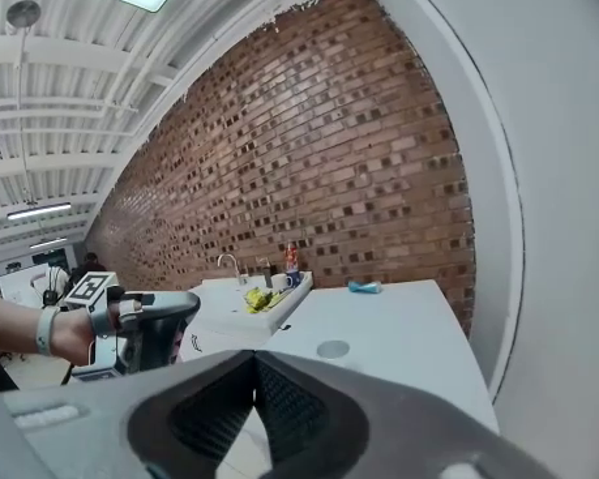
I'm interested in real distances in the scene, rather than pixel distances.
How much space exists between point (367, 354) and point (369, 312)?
9.18 inches

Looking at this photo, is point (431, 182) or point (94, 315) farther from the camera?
point (431, 182)

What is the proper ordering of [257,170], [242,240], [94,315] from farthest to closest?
[242,240] > [257,170] > [94,315]

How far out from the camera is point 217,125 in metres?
1.25

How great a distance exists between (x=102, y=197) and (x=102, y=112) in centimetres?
233.4

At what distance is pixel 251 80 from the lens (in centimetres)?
108.2

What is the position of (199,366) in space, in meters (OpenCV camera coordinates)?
(-0.046, 0.061, 0.075)

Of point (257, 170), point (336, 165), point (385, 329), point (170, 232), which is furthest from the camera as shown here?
point (170, 232)

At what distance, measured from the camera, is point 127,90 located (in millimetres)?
1239

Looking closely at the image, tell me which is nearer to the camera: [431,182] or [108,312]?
[108,312]

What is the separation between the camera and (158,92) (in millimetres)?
1547

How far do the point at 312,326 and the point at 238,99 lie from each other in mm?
1402

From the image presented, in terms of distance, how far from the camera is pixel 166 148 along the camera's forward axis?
1511mm

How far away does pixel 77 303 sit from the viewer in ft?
0.49

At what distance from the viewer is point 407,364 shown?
414 mm

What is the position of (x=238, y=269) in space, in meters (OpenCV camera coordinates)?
(-0.420, 0.208, 1.310)

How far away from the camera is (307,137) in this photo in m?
1.04

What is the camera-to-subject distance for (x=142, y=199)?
1.82 m

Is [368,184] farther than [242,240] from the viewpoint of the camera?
No

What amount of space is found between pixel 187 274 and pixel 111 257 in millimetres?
2694

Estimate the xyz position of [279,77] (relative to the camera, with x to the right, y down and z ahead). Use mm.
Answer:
(-73, -963, 1015)

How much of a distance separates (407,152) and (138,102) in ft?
8.48

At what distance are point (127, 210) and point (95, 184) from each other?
1743 mm
